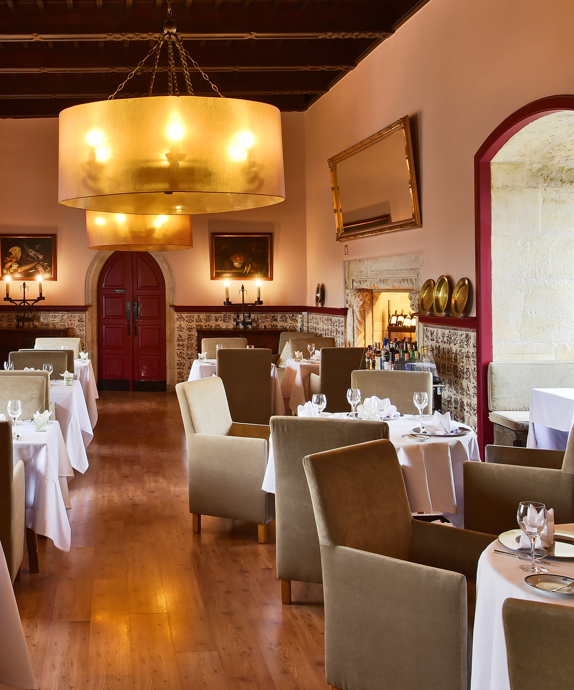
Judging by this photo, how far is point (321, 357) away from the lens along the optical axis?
24.9ft

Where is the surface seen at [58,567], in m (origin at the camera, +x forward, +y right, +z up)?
(4.36, -1.32, -1.28)

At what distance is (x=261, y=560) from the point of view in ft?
14.7

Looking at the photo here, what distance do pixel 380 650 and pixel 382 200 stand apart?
6.48m

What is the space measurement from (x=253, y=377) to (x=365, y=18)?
12.9ft

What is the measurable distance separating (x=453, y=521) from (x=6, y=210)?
32.4 ft

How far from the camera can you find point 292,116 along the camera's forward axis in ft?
40.2

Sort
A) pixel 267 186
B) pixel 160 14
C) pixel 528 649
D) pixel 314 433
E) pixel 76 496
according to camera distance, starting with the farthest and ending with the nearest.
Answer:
pixel 160 14 > pixel 76 496 > pixel 314 433 > pixel 267 186 > pixel 528 649

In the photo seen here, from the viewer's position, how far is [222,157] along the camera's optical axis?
250cm

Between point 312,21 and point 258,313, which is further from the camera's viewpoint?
point 258,313

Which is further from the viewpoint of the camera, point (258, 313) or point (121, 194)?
point (258, 313)

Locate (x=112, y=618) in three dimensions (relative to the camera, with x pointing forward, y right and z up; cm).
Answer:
(367, -84, -132)

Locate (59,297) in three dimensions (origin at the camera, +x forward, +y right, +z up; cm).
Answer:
(1215, -368, 77)

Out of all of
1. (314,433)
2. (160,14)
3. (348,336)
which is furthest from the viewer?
(348,336)

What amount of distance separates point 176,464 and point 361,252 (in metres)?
3.90

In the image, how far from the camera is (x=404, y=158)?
7.73 metres

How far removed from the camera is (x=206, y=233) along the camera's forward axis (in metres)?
12.3

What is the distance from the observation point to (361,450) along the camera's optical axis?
2874 millimetres

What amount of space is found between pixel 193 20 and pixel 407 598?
6.82 m

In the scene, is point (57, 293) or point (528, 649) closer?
point (528, 649)

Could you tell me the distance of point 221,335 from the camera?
12.1 meters

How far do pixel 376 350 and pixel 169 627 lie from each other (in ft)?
18.1

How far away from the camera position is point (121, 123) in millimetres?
2434
